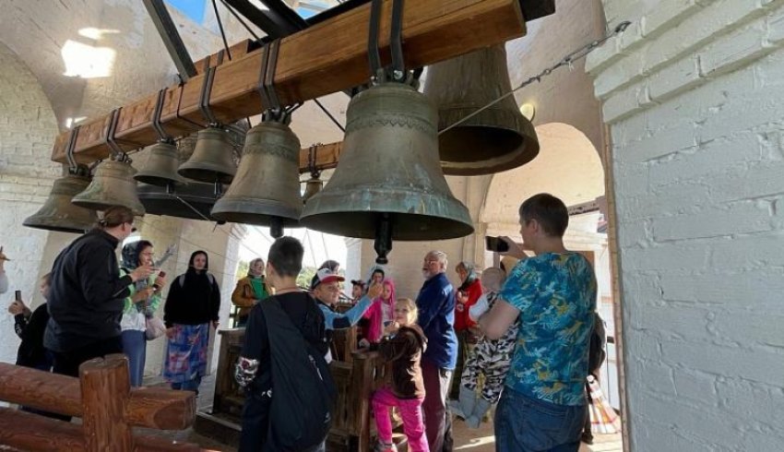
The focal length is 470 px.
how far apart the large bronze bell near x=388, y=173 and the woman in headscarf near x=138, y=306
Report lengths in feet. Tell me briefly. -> Approximately 11.5 feet.
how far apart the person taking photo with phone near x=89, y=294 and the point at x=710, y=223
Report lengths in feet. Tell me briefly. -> Approximately 12.0 feet.
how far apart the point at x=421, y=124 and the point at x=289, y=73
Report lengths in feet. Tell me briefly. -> Approximately 3.1 feet.
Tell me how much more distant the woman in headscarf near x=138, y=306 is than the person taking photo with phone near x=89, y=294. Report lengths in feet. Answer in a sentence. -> The woman in headscarf near x=138, y=306 sits 3.8 feet further back.
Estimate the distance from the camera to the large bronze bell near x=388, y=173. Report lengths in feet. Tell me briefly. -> Depth: 6.7 feet.
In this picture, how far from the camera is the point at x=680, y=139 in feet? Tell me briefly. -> 6.1 feet, roughly.
